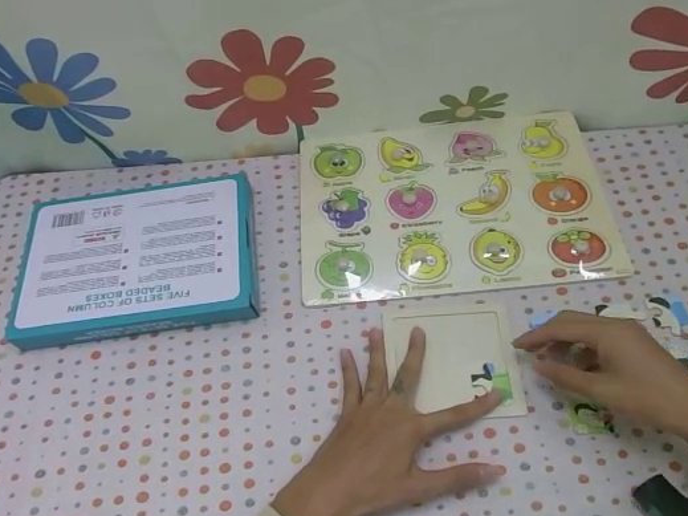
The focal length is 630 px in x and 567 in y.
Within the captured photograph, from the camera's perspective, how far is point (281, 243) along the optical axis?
633 millimetres

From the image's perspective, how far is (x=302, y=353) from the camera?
566 mm

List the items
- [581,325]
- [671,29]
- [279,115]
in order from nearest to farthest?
[581,325], [671,29], [279,115]

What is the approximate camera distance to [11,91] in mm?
598

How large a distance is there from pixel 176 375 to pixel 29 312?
0.153 meters

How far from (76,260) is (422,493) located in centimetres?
39.5

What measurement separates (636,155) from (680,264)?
142mm

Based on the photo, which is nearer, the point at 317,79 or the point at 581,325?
the point at 581,325

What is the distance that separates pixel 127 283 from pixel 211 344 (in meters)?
0.101

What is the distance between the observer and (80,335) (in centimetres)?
58.3

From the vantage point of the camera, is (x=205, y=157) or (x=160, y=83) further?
(x=205, y=157)

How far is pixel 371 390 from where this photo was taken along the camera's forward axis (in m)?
0.516

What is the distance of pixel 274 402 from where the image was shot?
54.4cm

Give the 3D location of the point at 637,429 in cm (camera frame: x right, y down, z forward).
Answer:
(22.4, 14.5, 48.7)

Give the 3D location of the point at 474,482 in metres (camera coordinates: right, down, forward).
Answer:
(0.095, 0.180, 0.466)

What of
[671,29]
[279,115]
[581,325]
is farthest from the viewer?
[279,115]

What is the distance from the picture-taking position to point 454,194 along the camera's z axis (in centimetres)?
62.6

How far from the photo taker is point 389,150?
668mm

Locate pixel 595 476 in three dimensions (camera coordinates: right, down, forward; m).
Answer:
(0.187, 0.179, 0.476)

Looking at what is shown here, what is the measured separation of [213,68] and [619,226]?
0.413 metres

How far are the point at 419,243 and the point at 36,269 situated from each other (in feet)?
1.214

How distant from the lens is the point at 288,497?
1.456ft
